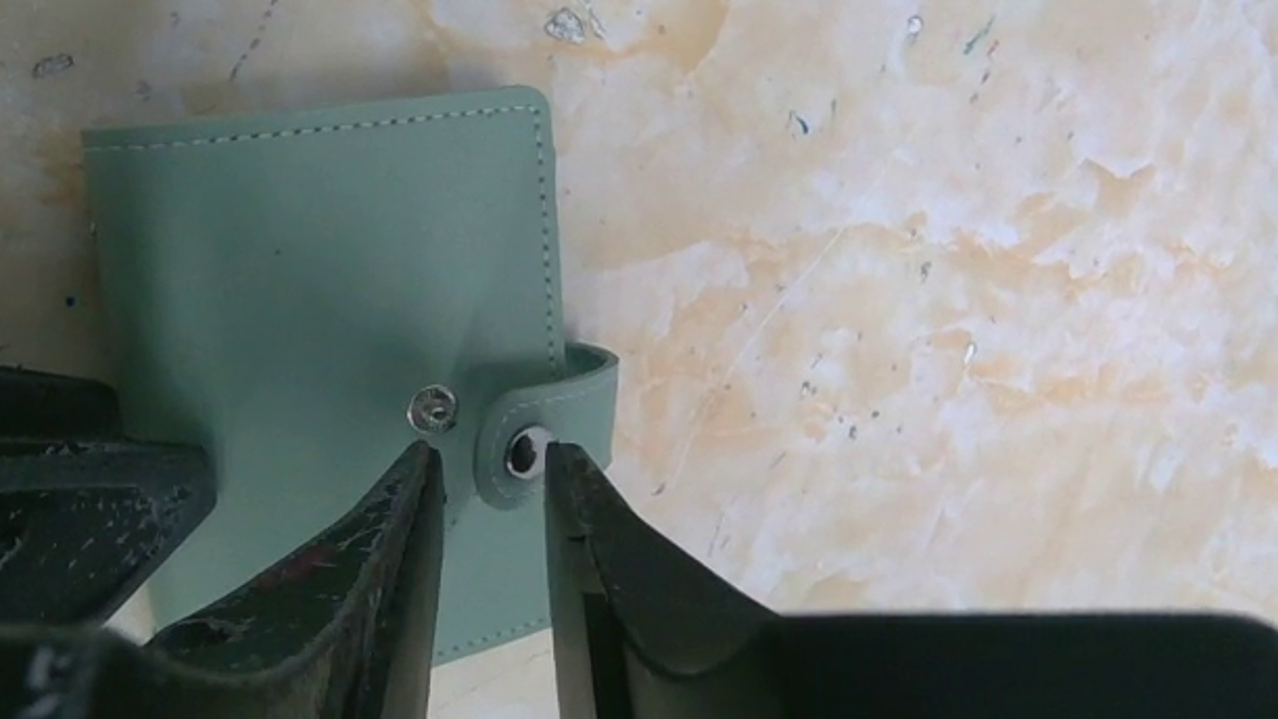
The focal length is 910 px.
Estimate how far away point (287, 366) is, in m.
0.144
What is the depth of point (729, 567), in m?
0.219
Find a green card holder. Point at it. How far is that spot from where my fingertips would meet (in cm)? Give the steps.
Where the fingertips would meet: at (496, 456), depth ≈ 14.9 cm
Green card holder: at (326, 241), depth ≈ 14.2 cm
Ahead = object depth - fingertip depth = 14.2 - 14.9 = -0.7 cm
Right of the fingertips ≈ -2.6 cm
Down from the fingertips ≈ -3.5 cm
Total distance = √(ahead² + right² + down²) = √((-0.7)² + (-2.6)² + (-3.5)²) = 4.4 cm
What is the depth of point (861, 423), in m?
0.223
